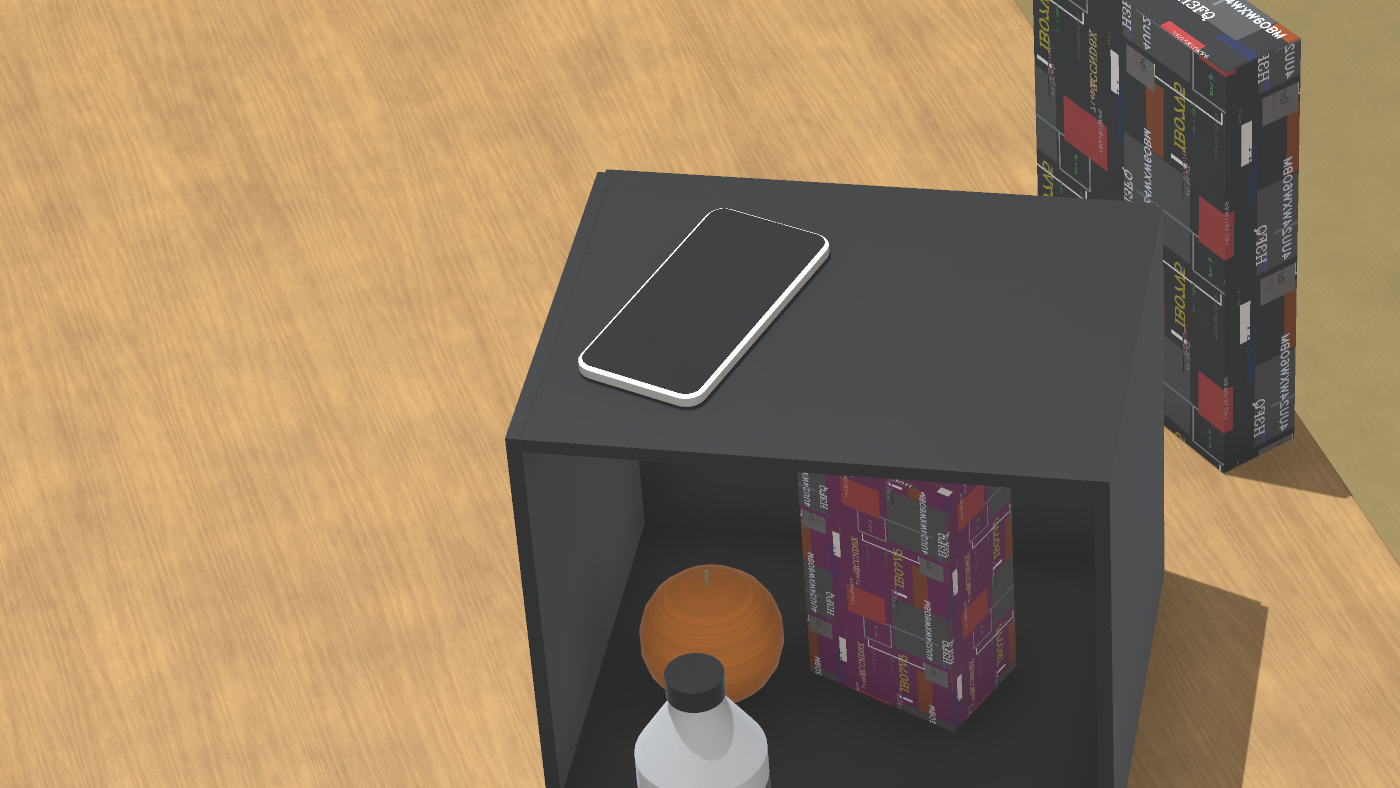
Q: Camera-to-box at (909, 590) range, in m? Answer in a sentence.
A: I'd say 2.50 meters.
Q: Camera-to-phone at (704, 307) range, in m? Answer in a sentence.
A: I'd say 2.44 meters.
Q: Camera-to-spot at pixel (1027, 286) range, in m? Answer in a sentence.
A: I'd say 2.45 meters.
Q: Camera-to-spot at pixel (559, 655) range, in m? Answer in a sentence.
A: I'd say 2.50 meters.
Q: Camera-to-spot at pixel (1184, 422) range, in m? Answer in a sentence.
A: I'd say 2.73 meters.
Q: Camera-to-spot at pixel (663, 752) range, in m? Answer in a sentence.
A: I'd say 2.37 meters.
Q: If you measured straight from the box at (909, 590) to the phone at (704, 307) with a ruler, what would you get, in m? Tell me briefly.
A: Approximately 0.19 meters.
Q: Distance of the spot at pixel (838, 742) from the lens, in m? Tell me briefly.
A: About 2.55 meters.
